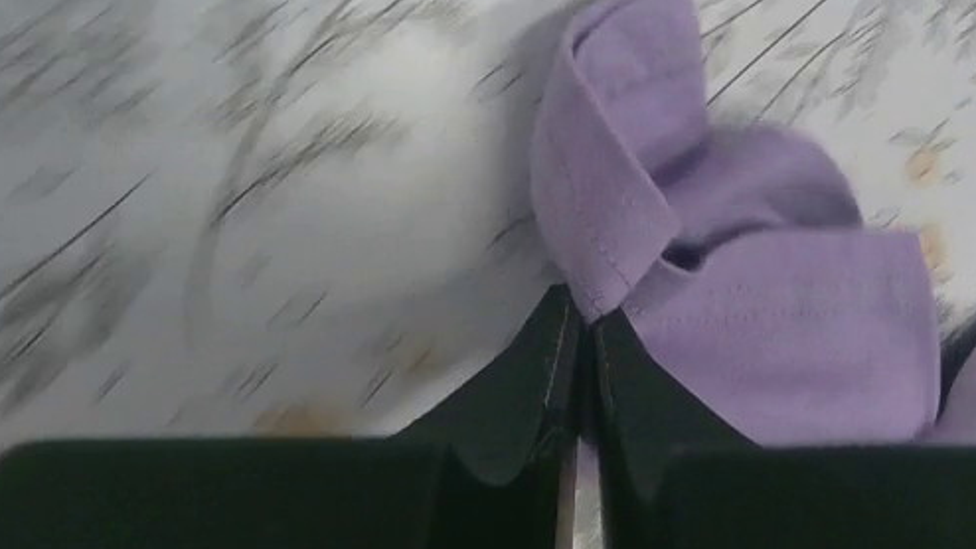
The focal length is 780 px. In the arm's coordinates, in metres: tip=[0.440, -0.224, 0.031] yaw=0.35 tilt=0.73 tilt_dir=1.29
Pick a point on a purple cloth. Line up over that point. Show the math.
Purple cloth: at (726, 235)
Spot straight below the gripper: (550, 280)
Offset right in the picture: about 0.038 m
Offset up in the picture: about 0.007 m
Picture right, in the arm's axes = (cos(yaw), sin(yaw)) = (cos(0.35), sin(0.35)) = (0.939, 0.343)
Picture up, in the arm's axes = (-sin(yaw), cos(yaw)) = (-0.343, 0.939)
Move = offset right * picture right + offset up * picture up = 0.038 * (0.939, 0.343) + 0.007 * (-0.343, 0.939) = (0.033, 0.020) m
New position = tip + move = (0.440, -0.224) + (0.033, 0.020) = (0.473, -0.204) m
Distance to move = sqrt(0.033^2 + 0.020^2) = 0.039 m
Already lined up (within 0.02 m)? 0.039 >= 0.02, so no
